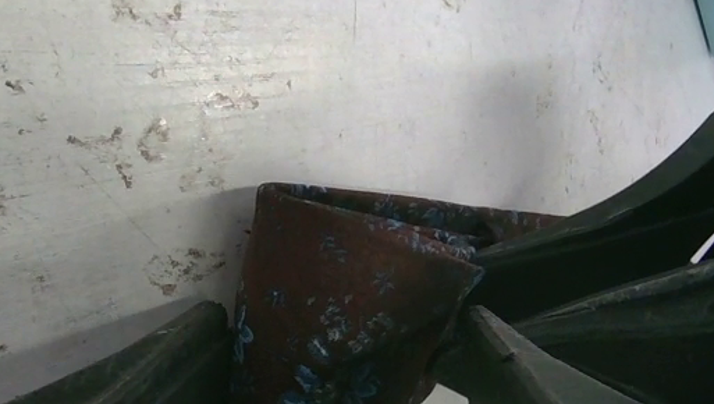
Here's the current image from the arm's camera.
how much further is the surface at (425, 184) than the surface at (80, 382) from the cam
(in m) Tell me briefly.
Answer: Just about 0.137 m.
The surface at (96, 222) and the surface at (84, 77): distance (m)? Tell me briefly.
Answer: They're about 0.032 m apart.
At what distance from the camera does the surface at (84, 77) appear (m)? Tell me briefly.
Answer: Depth: 0.136 m.
At what distance from the camera does the surface at (472, 378) appear (m)? Tell me briefly.
Answer: Approximately 0.127 m.
What distance separates the surface at (96, 222) from the camera (m)? Tell me briefly.
Answer: The surface at (96, 222) sits about 0.137 m away.
The surface at (493, 266) is how far from the camera (m)? Tell me briefly.
Answer: Roughly 0.212 m from the viewpoint.
